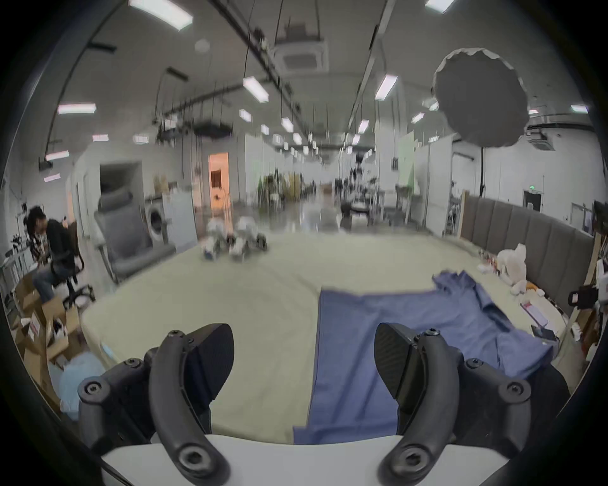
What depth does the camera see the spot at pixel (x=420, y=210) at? 3.43 m
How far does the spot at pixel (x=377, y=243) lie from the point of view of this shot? 1.03 m
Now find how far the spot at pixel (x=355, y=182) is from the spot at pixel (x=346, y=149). 3.75 m
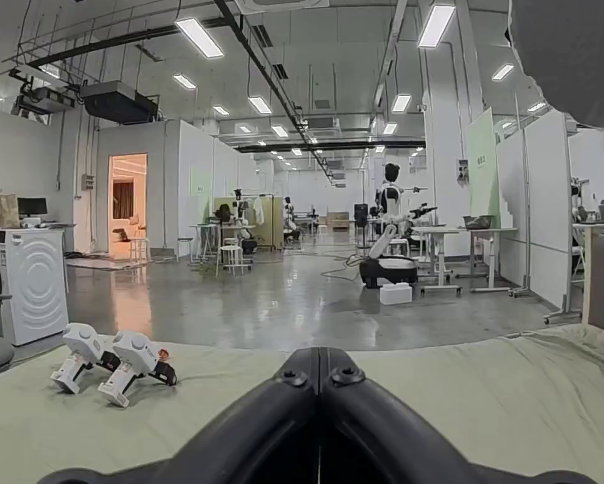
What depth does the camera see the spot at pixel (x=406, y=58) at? 6.53 m
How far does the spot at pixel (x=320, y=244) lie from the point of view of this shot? 7.51 m
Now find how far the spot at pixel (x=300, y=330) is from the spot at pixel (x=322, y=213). 4.89 m
